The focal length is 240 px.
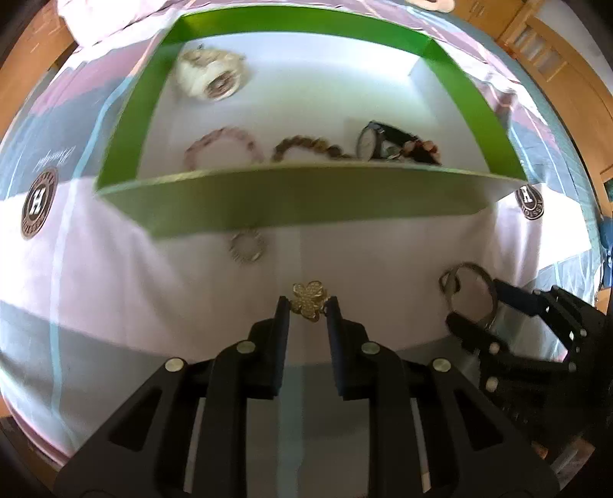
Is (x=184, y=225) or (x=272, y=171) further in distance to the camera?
(x=184, y=225)

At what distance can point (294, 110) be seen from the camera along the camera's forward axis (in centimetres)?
18.4

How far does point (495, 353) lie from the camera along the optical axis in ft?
0.309

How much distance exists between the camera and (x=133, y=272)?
0.427 feet

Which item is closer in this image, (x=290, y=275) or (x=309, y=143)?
(x=290, y=275)

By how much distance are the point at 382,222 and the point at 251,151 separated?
0.367 ft

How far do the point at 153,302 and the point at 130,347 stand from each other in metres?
0.040

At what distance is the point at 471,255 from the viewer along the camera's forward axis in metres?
0.175

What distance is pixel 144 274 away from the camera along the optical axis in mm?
132

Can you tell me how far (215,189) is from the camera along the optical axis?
0.305ft

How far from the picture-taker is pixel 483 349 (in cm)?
10.5

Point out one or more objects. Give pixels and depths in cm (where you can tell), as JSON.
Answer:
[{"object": "white watch", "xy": [211, 75], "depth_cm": 13.9}, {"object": "brown bead bracelet", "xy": [307, 144]}, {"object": "gold flower brooch", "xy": [308, 302], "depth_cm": 12.5}, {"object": "black watch", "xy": [379, 144], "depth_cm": 14.9}, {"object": "small beaded ring", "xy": [247, 247]}, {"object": "pink bead bracelet", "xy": [224, 146]}]

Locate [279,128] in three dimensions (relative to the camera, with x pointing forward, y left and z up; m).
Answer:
(0.176, 0.022, 0.094)

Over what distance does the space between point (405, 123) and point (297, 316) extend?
0.682 ft

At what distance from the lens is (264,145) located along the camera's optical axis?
0.169 m

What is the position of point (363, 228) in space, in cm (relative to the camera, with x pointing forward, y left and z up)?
(16.4, -4.1, 1.1)

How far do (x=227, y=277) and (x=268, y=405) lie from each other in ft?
0.290

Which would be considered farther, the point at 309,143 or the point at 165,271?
the point at 309,143
